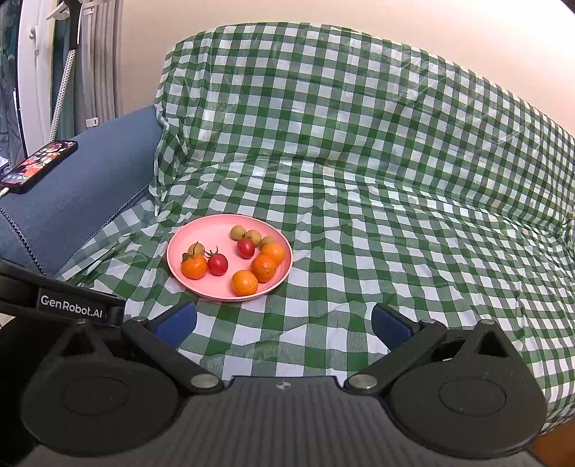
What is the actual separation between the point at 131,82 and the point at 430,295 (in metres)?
1.258

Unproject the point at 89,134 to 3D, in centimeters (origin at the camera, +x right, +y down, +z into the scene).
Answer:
(-39.5, -21.6, 41.1)

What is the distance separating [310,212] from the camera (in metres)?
0.575

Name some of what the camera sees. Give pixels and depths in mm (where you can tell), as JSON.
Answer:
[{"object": "lit phone", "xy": [40, 167]}, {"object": "cloth", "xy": [395, 180], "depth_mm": 738}, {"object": "pink plate", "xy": [208, 226], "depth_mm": 473}]

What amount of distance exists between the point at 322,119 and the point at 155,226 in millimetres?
498

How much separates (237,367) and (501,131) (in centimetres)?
97.4

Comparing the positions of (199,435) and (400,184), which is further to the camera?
(400,184)

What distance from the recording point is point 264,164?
69.3cm

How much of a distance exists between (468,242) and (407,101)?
1.372ft

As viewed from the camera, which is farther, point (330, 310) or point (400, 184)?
point (400, 184)

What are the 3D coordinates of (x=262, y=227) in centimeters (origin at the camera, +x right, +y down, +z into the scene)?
(-3.8, -2.3, 48.4)

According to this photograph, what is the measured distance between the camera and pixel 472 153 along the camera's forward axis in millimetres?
659

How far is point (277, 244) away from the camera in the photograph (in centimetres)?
42.9

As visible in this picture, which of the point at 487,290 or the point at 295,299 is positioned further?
the point at 487,290

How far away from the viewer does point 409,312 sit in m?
0.384

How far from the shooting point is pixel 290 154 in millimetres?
699

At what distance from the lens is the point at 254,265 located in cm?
39.4

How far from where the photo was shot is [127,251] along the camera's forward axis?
39.0 cm
